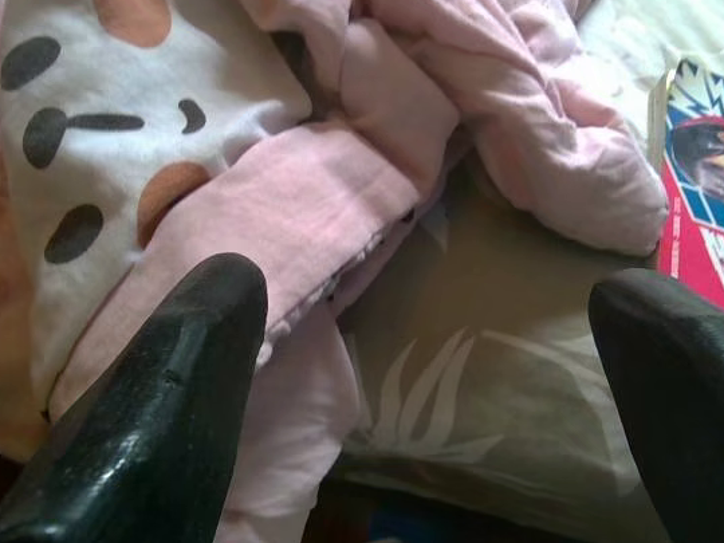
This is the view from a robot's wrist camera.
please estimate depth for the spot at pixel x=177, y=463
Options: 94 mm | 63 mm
63 mm
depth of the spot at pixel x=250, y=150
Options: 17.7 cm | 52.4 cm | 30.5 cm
17.7 cm
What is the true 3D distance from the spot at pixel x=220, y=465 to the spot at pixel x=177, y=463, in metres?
0.014 m
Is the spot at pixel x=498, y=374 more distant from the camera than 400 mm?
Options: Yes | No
No
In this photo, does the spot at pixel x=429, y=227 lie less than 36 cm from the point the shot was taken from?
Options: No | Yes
Yes
